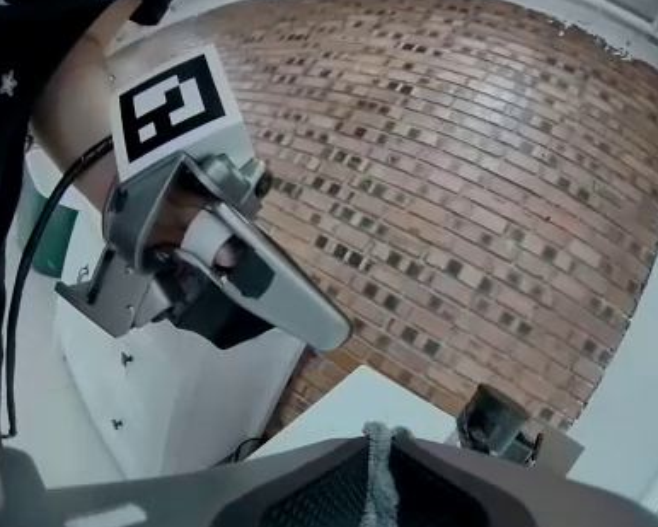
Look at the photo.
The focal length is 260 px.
For this image, determine the depth of the thin grey fuzzy strip at pixel x=377, y=495. (in millimeters) Answer in a sentence. The picture puts the thin grey fuzzy strip at pixel x=377, y=495 at a depth of 78 millimetres.
Is point x=319, y=125 more than 600 millimetres from where the picture was taken? Answer yes or no. Yes.
Tell me the distance between the camera and point x=329, y=229. (in millimeters) Tell me briefly. The distance between the lens and point x=329, y=229 is 865 millimetres.
What is the depth value of point x=527, y=220? (in millimeters) Answer in a sentence. The distance from the camera to point x=527, y=220 comes out to 604 millimetres.
In this image, is point x=578, y=297 over 200 millimetres away from the camera? Answer yes or no. Yes.
How far does point x=404, y=277 lie from the point of view of this shot? (in millimeters) Answer in a sentence. Judging by eye, point x=404, y=277 is 731 millimetres from the camera.
